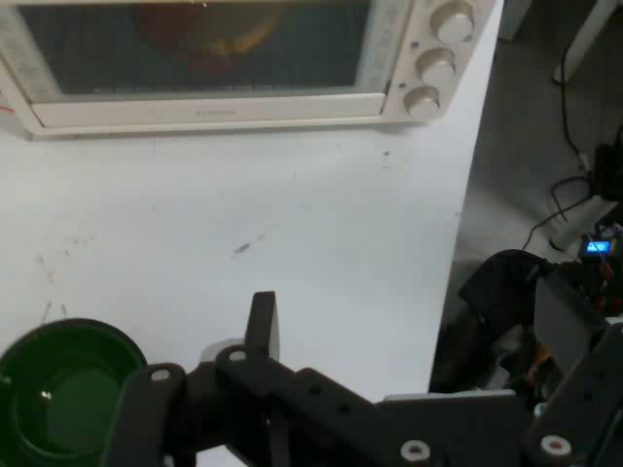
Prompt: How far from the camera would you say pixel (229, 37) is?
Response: 550 millimetres

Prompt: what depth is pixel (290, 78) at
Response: 608 millimetres

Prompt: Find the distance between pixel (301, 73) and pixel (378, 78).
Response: 84 millimetres

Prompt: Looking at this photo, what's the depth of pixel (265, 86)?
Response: 612 millimetres

